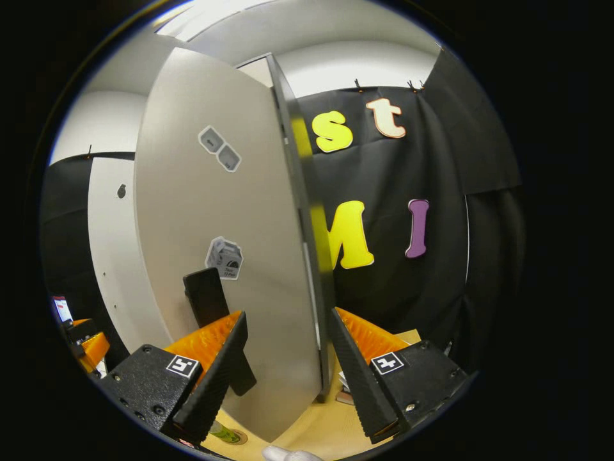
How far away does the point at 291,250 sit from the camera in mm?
291

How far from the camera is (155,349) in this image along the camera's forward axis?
5.3 centimetres

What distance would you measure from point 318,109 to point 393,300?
1.153 metres

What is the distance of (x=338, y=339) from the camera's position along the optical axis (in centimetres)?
11.2

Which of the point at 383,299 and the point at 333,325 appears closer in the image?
the point at 333,325

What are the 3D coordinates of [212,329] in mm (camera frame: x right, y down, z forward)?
(-61, 74, 100)

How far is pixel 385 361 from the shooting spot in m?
0.064

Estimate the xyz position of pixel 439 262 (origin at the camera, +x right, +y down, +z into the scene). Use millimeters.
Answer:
(663, 156, 758)

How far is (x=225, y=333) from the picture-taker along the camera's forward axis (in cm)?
9.9

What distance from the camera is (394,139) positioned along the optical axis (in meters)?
0.750

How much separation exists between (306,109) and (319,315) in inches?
41.24

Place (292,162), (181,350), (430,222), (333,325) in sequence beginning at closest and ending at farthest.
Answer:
(181,350) → (333,325) → (292,162) → (430,222)

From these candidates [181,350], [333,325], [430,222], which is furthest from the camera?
[430,222]

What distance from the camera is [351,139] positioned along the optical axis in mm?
794

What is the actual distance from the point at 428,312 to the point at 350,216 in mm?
732

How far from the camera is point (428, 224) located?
29.98 inches

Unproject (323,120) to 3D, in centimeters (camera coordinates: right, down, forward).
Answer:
(10.5, -63.4, 81.2)

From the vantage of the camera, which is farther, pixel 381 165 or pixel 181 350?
pixel 381 165

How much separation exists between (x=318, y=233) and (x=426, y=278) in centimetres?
77.0

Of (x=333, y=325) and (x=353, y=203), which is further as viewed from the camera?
(x=353, y=203)

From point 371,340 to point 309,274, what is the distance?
0.225 m

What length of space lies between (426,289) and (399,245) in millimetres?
318

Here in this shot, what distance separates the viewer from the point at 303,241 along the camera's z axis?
31.2 cm
